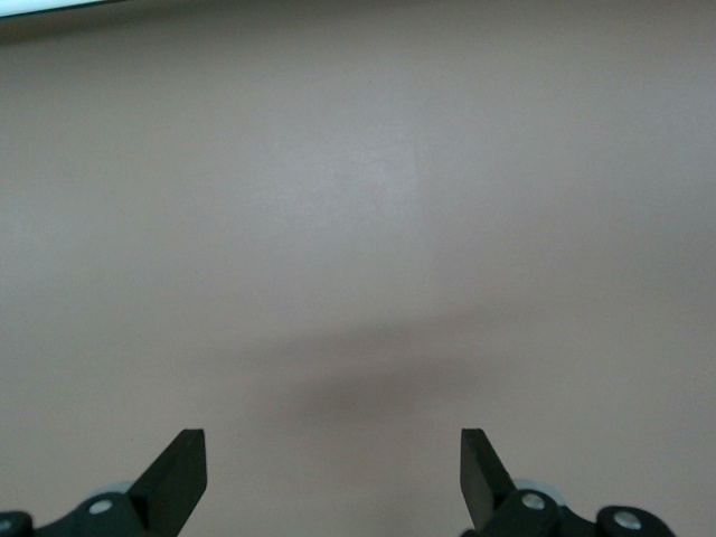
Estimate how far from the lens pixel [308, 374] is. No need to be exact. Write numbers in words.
Sixty-one centimetres
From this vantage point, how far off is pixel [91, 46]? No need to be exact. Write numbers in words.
Fifty-seven centimetres
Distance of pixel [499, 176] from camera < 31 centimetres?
Nope
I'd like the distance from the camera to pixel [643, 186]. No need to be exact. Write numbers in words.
Fifty-eight centimetres
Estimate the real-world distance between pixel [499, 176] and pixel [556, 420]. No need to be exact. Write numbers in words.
Thirty-five centimetres
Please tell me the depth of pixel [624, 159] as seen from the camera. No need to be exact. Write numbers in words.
Fifty-eight centimetres
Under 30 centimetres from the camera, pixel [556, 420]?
Nope
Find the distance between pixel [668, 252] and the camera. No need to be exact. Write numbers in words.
Fifty-eight centimetres
